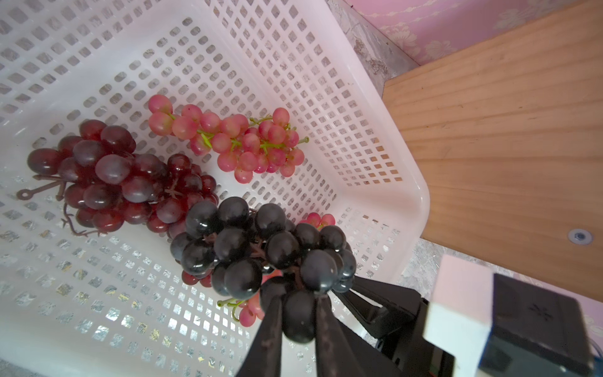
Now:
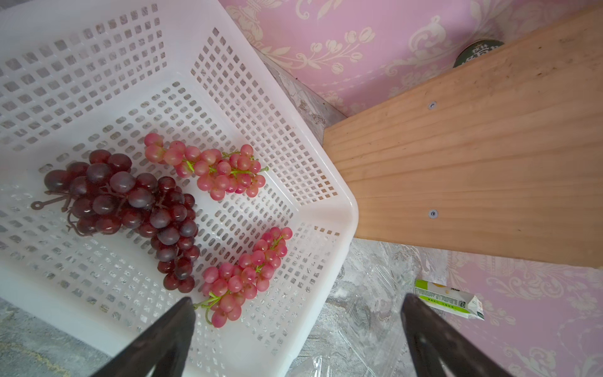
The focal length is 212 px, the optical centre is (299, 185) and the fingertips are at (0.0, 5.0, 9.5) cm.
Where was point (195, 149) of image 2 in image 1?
[213, 117]
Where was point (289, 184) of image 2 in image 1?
[335, 161]
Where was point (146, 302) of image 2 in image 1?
[172, 302]
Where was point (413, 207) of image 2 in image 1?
[537, 217]
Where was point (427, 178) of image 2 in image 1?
[575, 174]
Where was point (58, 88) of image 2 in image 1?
[11, 31]
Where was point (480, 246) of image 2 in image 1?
out of view
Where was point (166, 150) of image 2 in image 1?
[176, 118]
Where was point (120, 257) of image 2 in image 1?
[135, 247]
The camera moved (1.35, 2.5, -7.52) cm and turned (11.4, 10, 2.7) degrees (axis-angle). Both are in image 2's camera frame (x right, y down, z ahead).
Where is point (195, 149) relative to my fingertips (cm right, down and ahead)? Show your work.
In image 1: (213, 117)
Lens distortion: small
With the camera's turn undone = (213, 117) rotated by (-11.4, -10, -2.7) degrees = (169, 162)
Parallax in x = 169 − 195 = -26 px
Pixels from centre = 169 − 299 = -130 px
Depth = (focal length × move right − pixels from centre × move ahead) ÷ parallax = (212 × 1.35 − (-130) × (-7.52)) ÷ (-26) = (286.2 − 977.6) ÷ (-26) = -691.4 ÷ (-26) = 26.6 cm
Right of the camera ≈ -13.0 cm
Down from the camera ≈ -4.2 cm
From the fingertips = (right, down, depth) − fingertips = (-13.0, -4.2, 26.6) − (0.0, 5.0, 9.5) = (-13.0, -9.2, 17.1) cm
Between the fingers? no
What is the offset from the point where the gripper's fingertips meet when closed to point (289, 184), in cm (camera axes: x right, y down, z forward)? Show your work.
In image 1: (335, 161)
Lens distortion: small
With the camera's turn undone = (335, 161) rotated by (-11.4, -10, -2.7) degrees = (297, 203)
Parallax in y = 203 − 184 = 19 px
Pixels from centre = 203 − 185 = 18 px
Depth = (focal length × move down − pixels from centre × move ahead) ÷ parallax = (212 × 2.5 − 18 × (-7.52)) ÷ 19 = (530 − (-135.36)) ÷ 19 = 665.36 ÷ 19 = 35.0 cm
Right of the camera = (x − centre x) × depth ÷ focal length = (289 − 299) × 35.0 ÷ 212 = -1.7 cm
Down from the camera = (y − centre y) × depth ÷ focal length = (184 − 185) × 35.0 ÷ 212 = -0.2 cm
From the fingertips = (right, down, depth) − fingertips = (-1.7, -0.2, 35.0) − (0.0, 5.0, 9.5) = (-1.7, -5.2, 25.5) cm
Between the fingers? no
